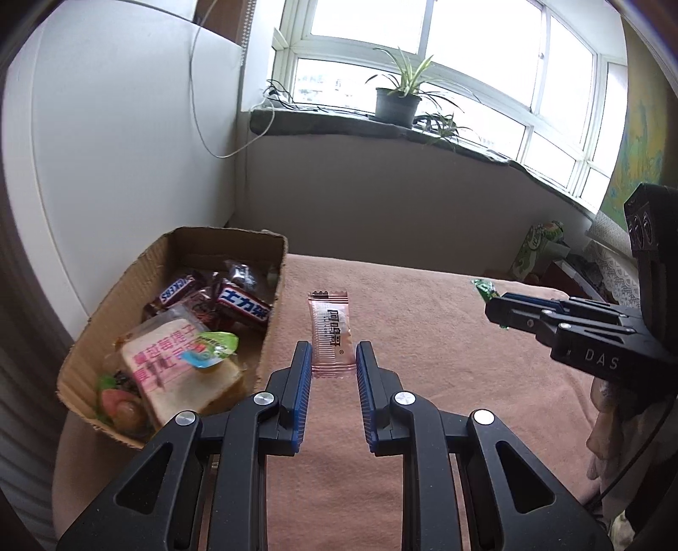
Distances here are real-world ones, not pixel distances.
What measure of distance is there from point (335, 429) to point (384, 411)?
147 millimetres

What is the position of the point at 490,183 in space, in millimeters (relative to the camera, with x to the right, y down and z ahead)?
(532, -334, 723)

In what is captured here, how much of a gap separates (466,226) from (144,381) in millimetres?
954

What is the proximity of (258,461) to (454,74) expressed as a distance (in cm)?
174.6

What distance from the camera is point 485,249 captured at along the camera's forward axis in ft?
2.92

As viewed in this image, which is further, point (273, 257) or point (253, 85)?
point (253, 85)

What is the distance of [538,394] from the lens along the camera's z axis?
0.767 ft

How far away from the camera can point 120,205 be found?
242 mm

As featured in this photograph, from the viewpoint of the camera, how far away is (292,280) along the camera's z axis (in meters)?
0.34

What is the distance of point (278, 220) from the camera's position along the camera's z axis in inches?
31.47

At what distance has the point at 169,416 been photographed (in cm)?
13.5

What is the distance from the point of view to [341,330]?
13.1 centimetres

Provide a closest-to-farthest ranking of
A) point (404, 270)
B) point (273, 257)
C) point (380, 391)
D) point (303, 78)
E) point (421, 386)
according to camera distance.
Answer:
point (380, 391)
point (421, 386)
point (273, 257)
point (404, 270)
point (303, 78)

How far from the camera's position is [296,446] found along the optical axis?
67mm

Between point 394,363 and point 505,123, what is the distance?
5.965ft

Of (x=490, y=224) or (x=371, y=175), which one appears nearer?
(x=371, y=175)

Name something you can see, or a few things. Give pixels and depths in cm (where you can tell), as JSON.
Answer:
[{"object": "pink cloth", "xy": [424, 339], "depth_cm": 29.3}, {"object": "pale pink candy packet", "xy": [331, 329], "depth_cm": 13.1}, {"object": "green packet", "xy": [484, 288], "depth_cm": 17.2}, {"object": "wrapped sandwich", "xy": [182, 373], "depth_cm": 16.5}, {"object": "cardboard box", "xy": [271, 296]}]

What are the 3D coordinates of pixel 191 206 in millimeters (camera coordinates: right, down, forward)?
(-294, -156, 464)
